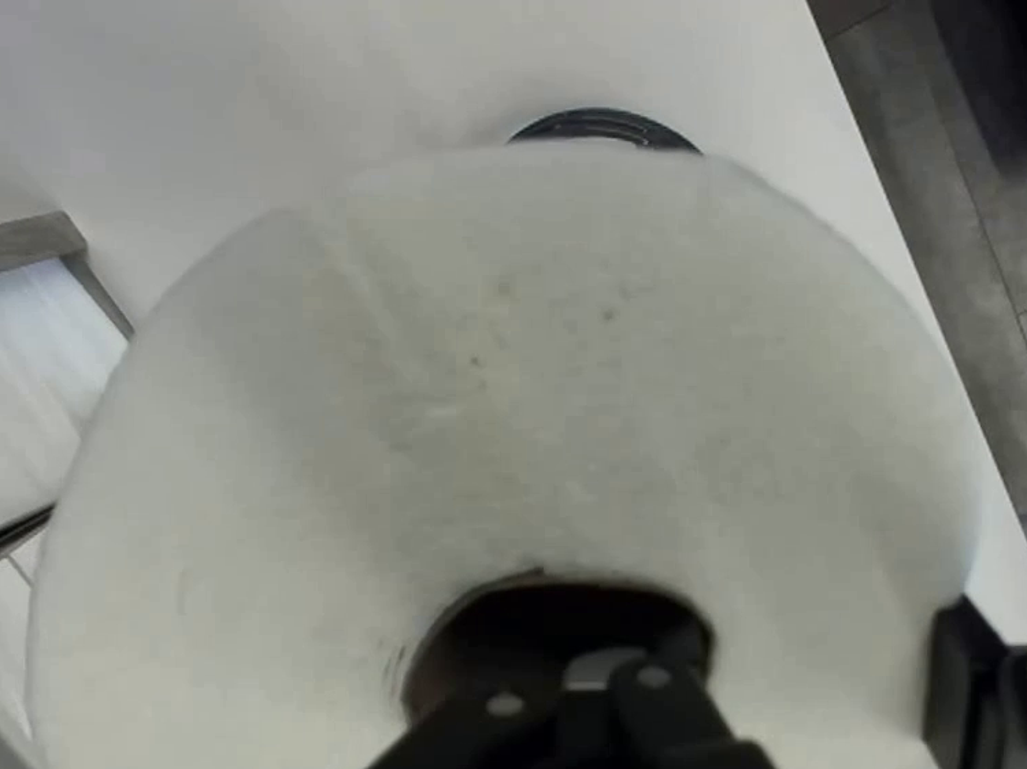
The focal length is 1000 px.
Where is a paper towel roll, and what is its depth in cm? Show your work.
Position in the image: (558, 364)
Opposite edges: (40, 571), (975, 465)
Apparent size = sqrt((975 - 40)**2 + (571 - 465)**2) = 941 px
True size ~ 13.3 cm
Depth = focal length * true size / apparent size = 1000 * 13.3 / 941 = 14.1 cm
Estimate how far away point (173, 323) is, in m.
0.135
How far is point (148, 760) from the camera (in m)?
0.148
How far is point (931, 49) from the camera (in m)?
1.331
